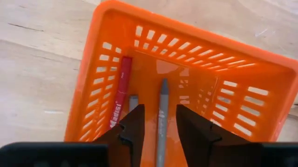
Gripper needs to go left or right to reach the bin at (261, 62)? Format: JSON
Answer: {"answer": "right"}
